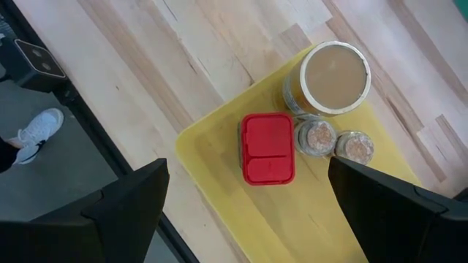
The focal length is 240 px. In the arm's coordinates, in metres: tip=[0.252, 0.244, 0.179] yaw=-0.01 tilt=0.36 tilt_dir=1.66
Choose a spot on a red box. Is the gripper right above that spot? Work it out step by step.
Red box: pixel (268, 148)
Spot straight below the gripper: (248, 150)
Offset right in the image ≈ 0.019 m
Offset up in the image ≈ 0.001 m
Image right, in the arm's axes = (cos(yaw), sin(yaw)) = (cos(-0.01), sin(-0.01)) = (1.000, -0.010)
Image up, in the arm's axes = (-sin(yaw), cos(yaw)) = (0.010, 1.000)
Move = offset right × image right + offset up × image up = 0.019 × (1.000, -0.010) + 0.001 × (0.010, 1.000) = (0.019, 0.001) m
Target = tip + move = (0.252, 0.244) + (0.019, 0.001) = (0.271, 0.245) m
Distance to move = √(0.019² + 0.001²) = 0.019 m
Lined up (within 0.02 m)? 0.019 < 0.02, so yes
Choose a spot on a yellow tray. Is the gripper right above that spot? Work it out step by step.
Yellow tray: pixel (220, 147)
Spot straight below the gripper: (248, 150)
Offset right in the image ≈ -0.032 m
Offset up in the image ≈ -0.003 m
Image right, in the arm's axes = (cos(yaw), sin(yaw)) = (cos(-0.01), sin(-0.01)) = (1.000, -0.010)
Image up, in the arm's axes = (-sin(yaw), cos(yaw)) = (0.010, 1.000)
Move = offset right × image right + offset up × image up = -0.032 × (1.000, -0.010) + (-0.003) × (0.010, 1.000) = (-0.032, -0.003) m
Target = tip + move = (0.252, 0.244) + (-0.032, -0.003) = (0.220, 0.241) m
Distance to move = √((-0.032)² + (-0.003)²) = 0.032 m
Lined up (within 0.02 m)? 0.032 ≥ 0.02, so no
